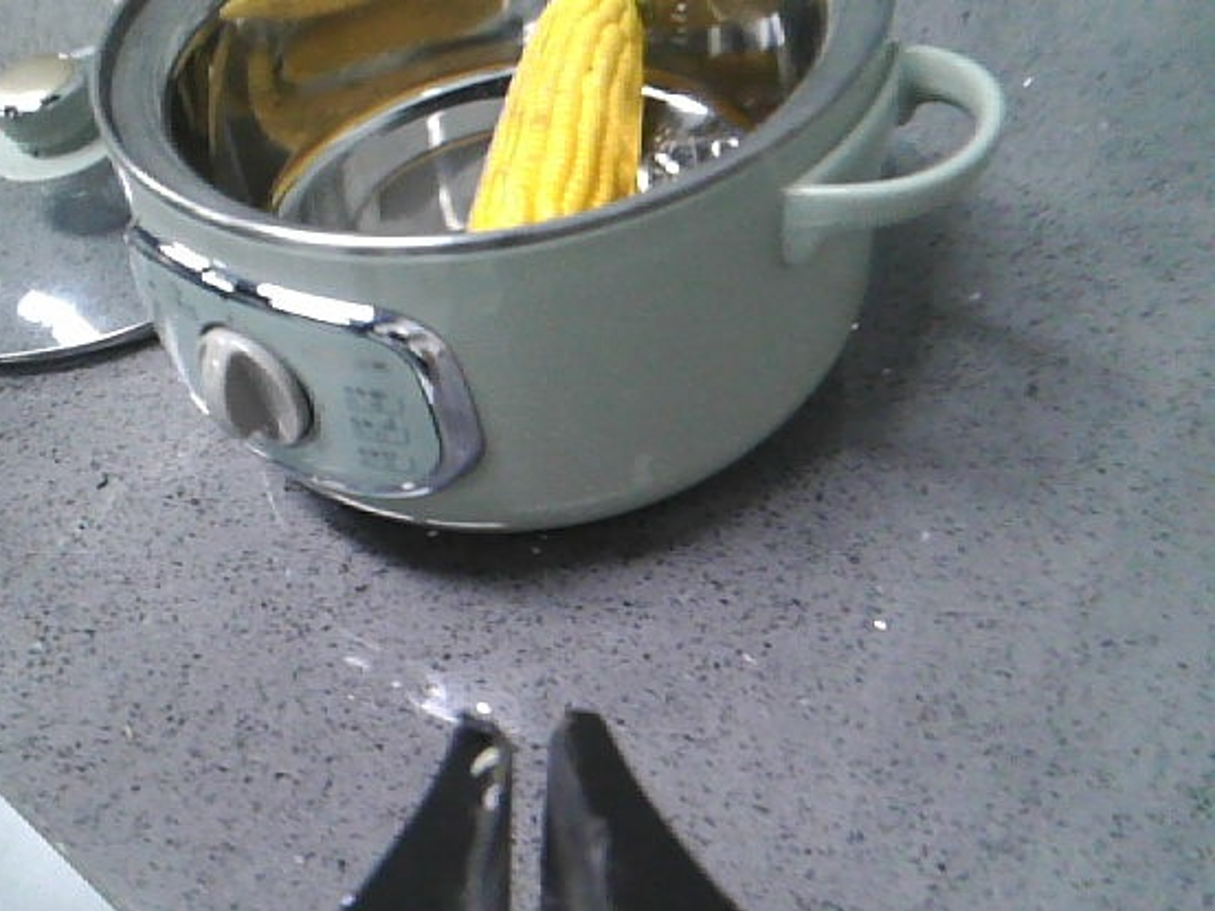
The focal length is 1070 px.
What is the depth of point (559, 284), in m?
0.259
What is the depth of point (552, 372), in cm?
27.9
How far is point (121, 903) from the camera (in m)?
0.301
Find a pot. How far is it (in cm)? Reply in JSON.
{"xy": [548, 374], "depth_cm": 27.9}
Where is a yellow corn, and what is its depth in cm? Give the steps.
Pixel: (563, 154)
Edges: (504, 113), (640, 119)
Size in the image = sqrt((640 - 504)^2 + (119 - 113)^2) = 136 px
Actual size ≈ 4.6 cm
Depth = focal length * actual size / size in the image = 1070 * 4.6 / 136 = 36.2 cm
